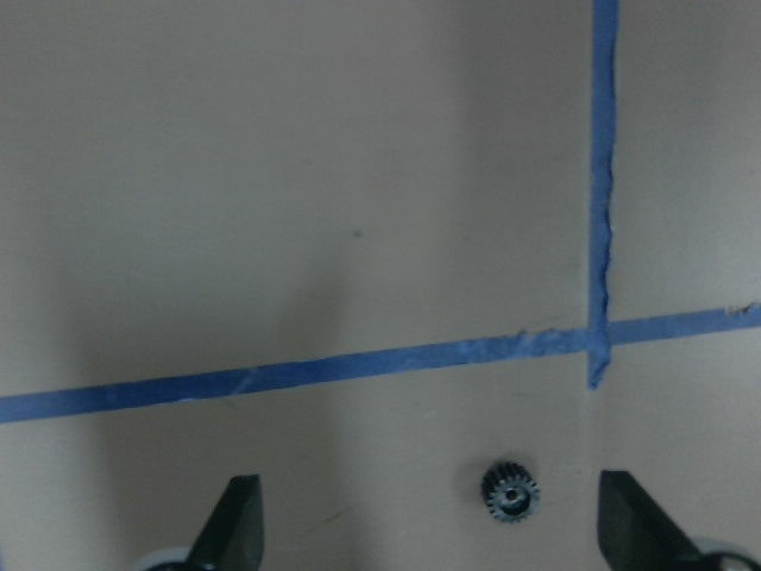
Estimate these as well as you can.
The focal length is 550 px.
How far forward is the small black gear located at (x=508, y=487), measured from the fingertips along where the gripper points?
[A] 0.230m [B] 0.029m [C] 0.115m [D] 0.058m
D
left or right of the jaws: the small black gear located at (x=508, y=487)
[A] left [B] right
B
